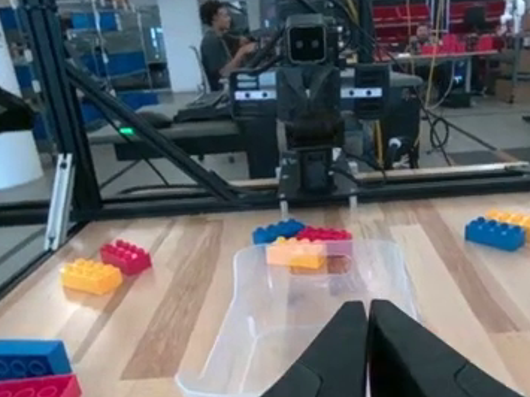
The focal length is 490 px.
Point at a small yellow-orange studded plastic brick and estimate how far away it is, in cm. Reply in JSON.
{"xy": [94, 276], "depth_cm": 52.6}
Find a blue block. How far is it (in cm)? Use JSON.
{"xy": [14, 358], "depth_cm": 37.4}
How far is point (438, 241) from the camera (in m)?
0.607
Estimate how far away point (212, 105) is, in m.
1.228
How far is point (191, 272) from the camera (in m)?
0.562
